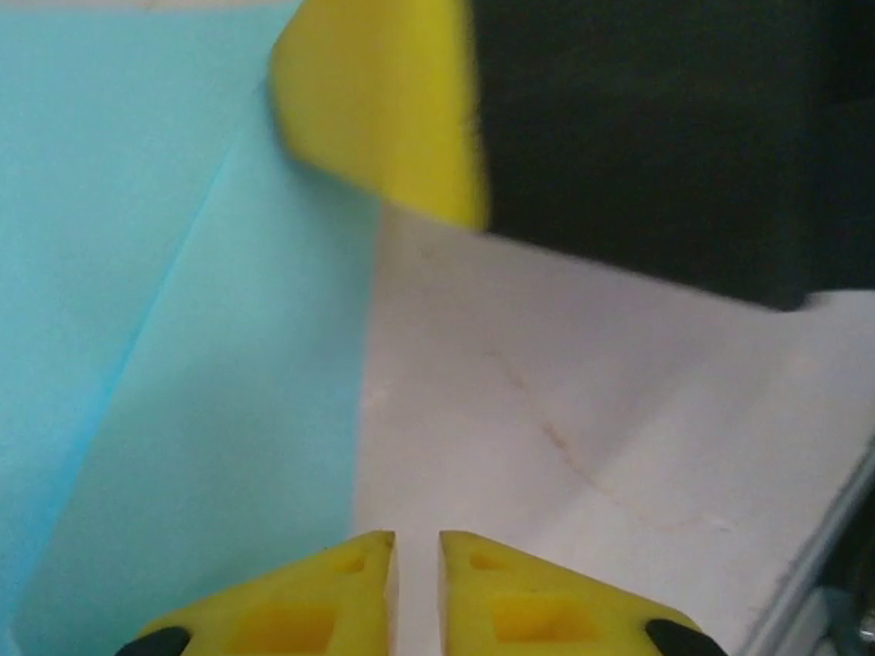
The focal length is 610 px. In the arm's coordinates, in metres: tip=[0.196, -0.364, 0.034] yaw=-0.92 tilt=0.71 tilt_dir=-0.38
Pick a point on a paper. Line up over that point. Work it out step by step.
Paper: at (77, 134)
Spot straight below the gripper: (366, 530)
Error right in the picture ≈ -0.041 m
Error up in the picture ≈ 0.062 m
Picture right, in the arm's axes = (cos(yaw), sin(yaw)) = (cos(-0.92), sin(-0.92)) = (0.606, -0.796)
Picture up, in the arm's axes = (-sin(yaw), cos(yaw)) = (0.796, 0.606)
Move = error right × picture right + error up × picture up = -0.041 × (0.606, -0.796) + 0.062 × (0.796, 0.606) = (0.025, 0.070) m
Target = tip + move = (0.196, -0.364) + (0.025, 0.070) = (0.221, -0.294) m
Distance to move = √(0.025² + 0.070²) = 0.074 m
Lined up before moving (within 0.02 m)? 0.074 ≥ 0.02, so no
